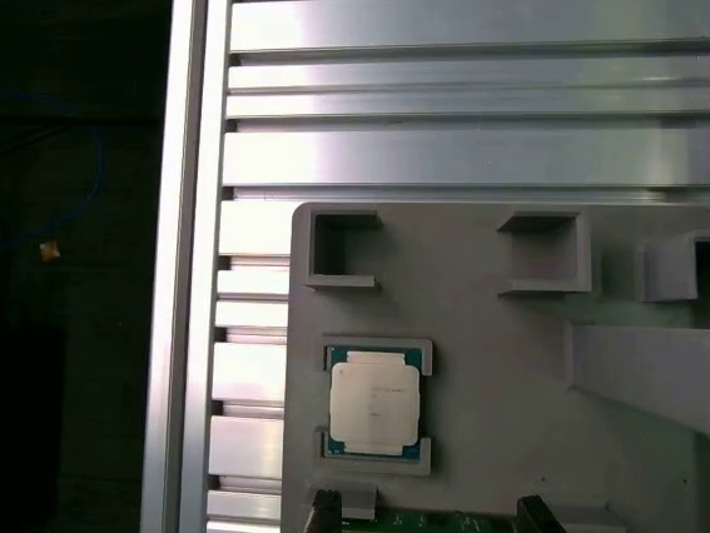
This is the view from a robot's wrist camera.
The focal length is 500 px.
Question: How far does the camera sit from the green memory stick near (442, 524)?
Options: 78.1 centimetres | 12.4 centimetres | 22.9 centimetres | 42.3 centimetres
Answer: 22.9 centimetres

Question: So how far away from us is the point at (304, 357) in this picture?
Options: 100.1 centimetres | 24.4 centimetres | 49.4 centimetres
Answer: 24.4 centimetres

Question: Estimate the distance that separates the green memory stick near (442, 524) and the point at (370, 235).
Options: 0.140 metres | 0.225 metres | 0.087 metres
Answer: 0.140 metres

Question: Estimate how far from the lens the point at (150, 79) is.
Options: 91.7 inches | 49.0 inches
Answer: 49.0 inches

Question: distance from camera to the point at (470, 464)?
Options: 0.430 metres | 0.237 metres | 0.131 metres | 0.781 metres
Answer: 0.237 metres

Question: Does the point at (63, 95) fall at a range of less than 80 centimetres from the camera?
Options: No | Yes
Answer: No

